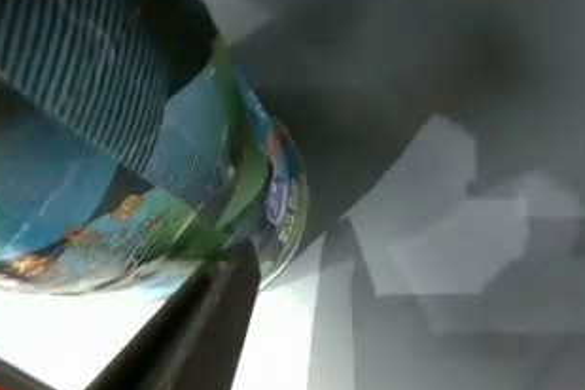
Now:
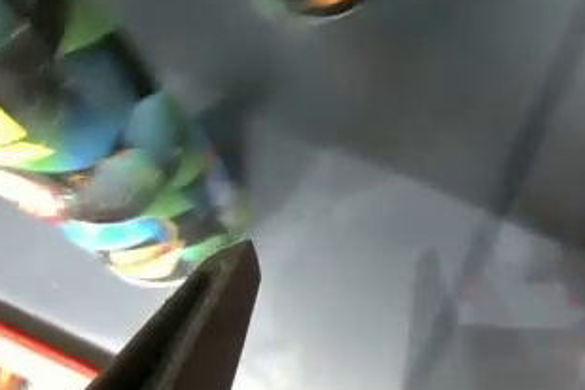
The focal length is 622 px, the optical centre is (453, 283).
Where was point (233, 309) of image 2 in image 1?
on the gripper
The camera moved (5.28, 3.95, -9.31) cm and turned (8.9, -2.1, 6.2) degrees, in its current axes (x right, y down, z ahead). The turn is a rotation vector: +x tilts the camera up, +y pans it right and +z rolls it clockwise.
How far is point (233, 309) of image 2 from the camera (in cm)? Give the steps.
In image 1: it moves with the camera, so can't triangulate
Depth ≈ 11.5 cm
